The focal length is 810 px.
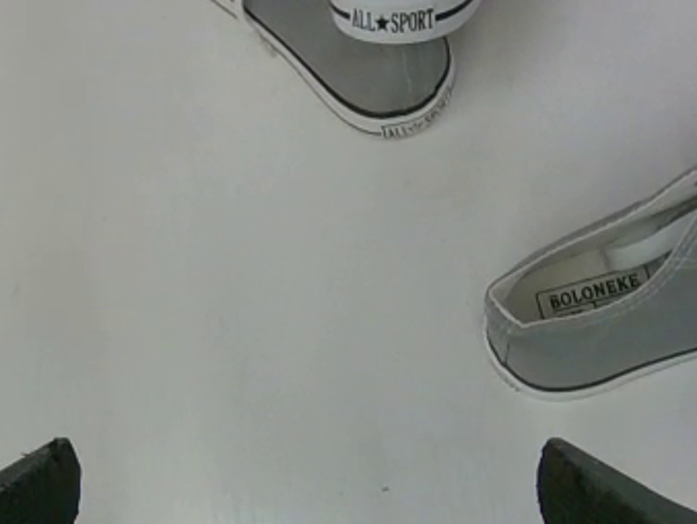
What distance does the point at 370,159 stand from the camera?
1.415ft

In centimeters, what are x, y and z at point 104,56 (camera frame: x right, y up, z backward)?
(-14.7, 12.2, -49.0)

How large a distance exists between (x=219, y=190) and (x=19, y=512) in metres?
0.340

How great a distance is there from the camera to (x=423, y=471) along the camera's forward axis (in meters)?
0.375

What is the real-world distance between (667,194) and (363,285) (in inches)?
5.97

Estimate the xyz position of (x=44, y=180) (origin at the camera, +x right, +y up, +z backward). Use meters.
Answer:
(-0.179, 0.048, -0.471)

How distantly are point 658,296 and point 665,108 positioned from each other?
125 mm

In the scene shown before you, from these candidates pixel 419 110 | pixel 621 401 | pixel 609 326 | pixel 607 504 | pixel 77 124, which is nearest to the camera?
pixel 607 504

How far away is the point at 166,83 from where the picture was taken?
1.554 feet

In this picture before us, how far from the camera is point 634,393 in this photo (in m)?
0.367

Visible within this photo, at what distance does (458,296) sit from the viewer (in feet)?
1.308

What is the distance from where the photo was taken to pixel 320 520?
37.7cm

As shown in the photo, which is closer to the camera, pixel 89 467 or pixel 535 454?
pixel 535 454

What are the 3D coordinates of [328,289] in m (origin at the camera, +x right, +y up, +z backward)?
(-0.010, -0.015, -0.413)

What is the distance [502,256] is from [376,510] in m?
0.137

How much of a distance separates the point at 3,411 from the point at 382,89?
267 mm

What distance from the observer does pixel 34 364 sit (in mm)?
436

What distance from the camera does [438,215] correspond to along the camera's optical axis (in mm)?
414

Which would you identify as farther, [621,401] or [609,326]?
[621,401]

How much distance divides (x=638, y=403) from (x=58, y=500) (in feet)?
0.971

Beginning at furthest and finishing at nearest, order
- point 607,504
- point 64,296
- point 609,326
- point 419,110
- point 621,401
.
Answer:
point 64,296
point 419,110
point 621,401
point 609,326
point 607,504

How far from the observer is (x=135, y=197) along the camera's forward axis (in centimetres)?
45.5

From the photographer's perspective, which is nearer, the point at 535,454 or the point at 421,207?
the point at 535,454
